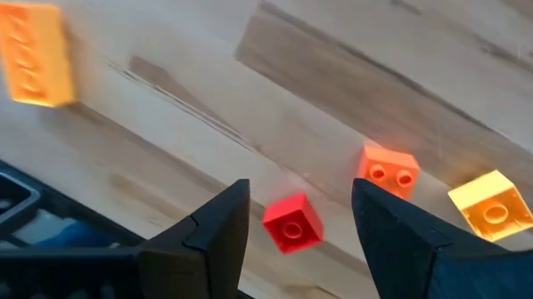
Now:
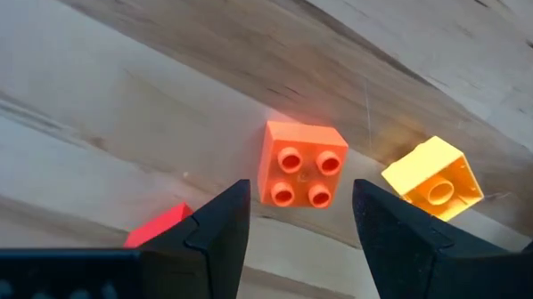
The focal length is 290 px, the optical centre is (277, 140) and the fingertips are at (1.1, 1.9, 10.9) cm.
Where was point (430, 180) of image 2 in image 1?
[486, 202]
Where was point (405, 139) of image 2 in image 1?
[471, 169]
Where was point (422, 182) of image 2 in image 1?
[478, 203]
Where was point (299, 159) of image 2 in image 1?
[384, 173]
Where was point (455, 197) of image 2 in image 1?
[511, 220]
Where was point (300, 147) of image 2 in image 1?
[385, 165]
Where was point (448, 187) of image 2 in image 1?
[503, 210]
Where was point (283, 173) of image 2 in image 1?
[372, 181]
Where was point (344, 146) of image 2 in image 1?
[416, 168]
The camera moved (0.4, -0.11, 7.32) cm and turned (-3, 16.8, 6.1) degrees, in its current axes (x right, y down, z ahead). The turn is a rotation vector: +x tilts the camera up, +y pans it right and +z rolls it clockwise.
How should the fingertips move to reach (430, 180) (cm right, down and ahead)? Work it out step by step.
Match in image 1: (486, 202)
Lens distortion: small
Corrected for the turn = (486, 202) rotated by (3, -16.8, -6.1) degrees = (379, 164)
Shift in x = 379 − 430 = -51 px
Pixels from centre = 379 − 277 = 102 px
Depth = (focal length × move right − pixels from centre × move ahead) ÷ shift = (290 × 0.4 − 102 × 7.32) ÷ (-51) = (116 − 746.64) ÷ (-51) = -630.64 ÷ (-51) = 12.4 cm
Right of the camera = (x − centre x) × depth ÷ focal length = (430 − 277) × 12.4 ÷ 290 = 6.5 cm
Down from the camera = (y − centre y) × depth ÷ focal length = (180 − 140) × 12.4 ÷ 290 = 1.7 cm
From the fingertips = (right, down, depth) − fingertips = (6.5, 1.7, 12.4) − (1.1, 1.9, 10.9) = (5.4, -0.2, 1.5) cm
Would closing now pinch that exact spot? no
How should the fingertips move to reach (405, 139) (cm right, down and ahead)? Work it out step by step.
Match in image 1: (471, 169)
Lens distortion: small
Corrected for the turn = (471, 169) rotated by (3, -16.8, -6.1) degrees = (366, 137)
Shift in x = 366 − 405 = -39 px
Pixels from centre = 366 − 277 = 89 px
Depth = (focal length × move right − pixels from centre × move ahead) ÷ shift = (290 × 0.4 − 89 × 7.32) ÷ (-39) = (116 − 651.48) ÷ (-39) = -535.48 ÷ (-39) = 13.7 cm
Right of the camera = (x − centre x) × depth ÷ focal length = (405 − 277) × 13.7 ÷ 290 = 6.0 cm
Down from the camera = (y − centre y) × depth ÷ focal length = (139 − 140) × 13.7 ÷ 290 = 0.0 cm
From the fingertips = (right, down, depth) − fingertips = (6.0, 0.0, 13.7) − (1.1, 1.9, 10.9) = (4.9, -1.9, 2.8) cm
Would closing now pinch that exact spot? no
